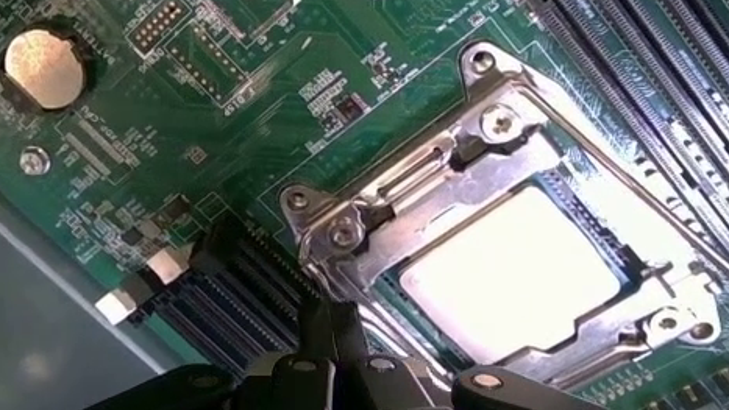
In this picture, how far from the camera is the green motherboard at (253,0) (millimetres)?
141 millimetres
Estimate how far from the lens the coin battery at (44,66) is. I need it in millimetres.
148 millimetres
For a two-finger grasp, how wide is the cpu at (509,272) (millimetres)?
43 millimetres
